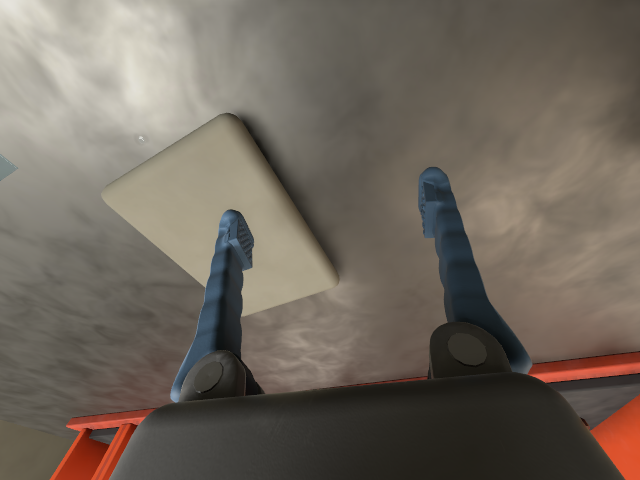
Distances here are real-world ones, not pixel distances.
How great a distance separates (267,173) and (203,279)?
16.0cm

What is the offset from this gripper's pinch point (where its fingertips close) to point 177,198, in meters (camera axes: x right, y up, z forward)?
(-0.137, 0.015, 0.042)

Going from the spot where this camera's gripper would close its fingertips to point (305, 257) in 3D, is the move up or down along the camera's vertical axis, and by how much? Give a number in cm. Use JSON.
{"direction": "down", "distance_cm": 4.3}

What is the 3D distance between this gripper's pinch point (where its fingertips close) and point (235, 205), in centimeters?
9.8

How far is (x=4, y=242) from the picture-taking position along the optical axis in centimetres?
28.1

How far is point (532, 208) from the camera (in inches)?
9.87

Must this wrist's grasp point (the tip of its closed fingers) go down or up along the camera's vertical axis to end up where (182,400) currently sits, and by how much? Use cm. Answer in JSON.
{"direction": "down", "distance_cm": 7.1}

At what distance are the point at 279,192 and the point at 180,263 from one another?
0.148 metres

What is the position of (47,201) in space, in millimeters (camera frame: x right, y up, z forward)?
(-284, 40, 247)

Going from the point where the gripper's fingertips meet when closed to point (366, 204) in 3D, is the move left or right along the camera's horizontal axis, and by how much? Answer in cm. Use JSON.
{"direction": "right", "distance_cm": 4.2}

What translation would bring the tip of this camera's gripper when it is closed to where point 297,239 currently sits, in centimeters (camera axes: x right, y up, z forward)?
(-3.0, -2.3, 7.1)

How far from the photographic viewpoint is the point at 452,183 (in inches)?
9.20

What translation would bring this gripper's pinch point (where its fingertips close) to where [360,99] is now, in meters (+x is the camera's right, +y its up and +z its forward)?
(0.026, 0.089, 0.015)

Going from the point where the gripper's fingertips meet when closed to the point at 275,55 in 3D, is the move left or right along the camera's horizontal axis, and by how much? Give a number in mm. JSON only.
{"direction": "left", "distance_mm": 39}

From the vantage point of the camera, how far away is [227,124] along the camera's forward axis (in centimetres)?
18.1

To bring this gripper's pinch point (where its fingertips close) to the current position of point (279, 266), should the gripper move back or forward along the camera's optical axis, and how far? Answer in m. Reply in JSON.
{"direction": "forward", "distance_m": 0.095}

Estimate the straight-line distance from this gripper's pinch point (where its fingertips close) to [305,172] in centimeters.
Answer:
7.0

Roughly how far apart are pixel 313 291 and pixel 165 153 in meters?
0.207

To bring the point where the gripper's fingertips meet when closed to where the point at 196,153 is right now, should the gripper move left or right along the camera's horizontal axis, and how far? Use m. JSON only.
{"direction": "left", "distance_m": 0.107}

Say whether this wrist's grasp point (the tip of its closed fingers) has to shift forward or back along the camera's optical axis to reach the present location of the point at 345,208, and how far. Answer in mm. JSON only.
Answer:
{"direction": "forward", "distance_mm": 76}
